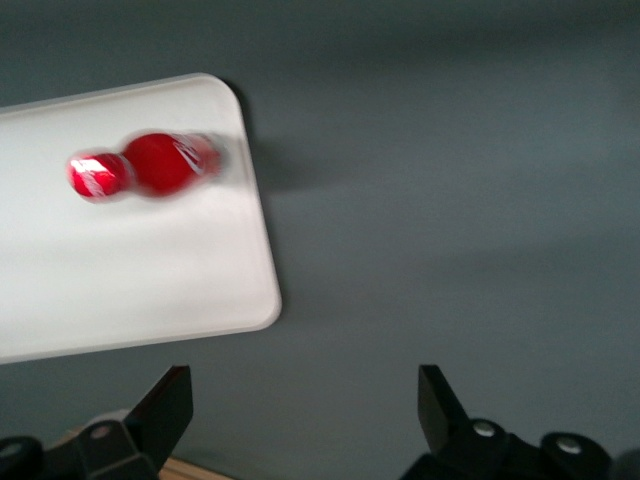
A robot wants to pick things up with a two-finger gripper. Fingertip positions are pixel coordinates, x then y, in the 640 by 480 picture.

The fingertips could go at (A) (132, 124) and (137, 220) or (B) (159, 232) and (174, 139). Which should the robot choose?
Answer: A

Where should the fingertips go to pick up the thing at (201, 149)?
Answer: [[130, 132], [149, 207]]

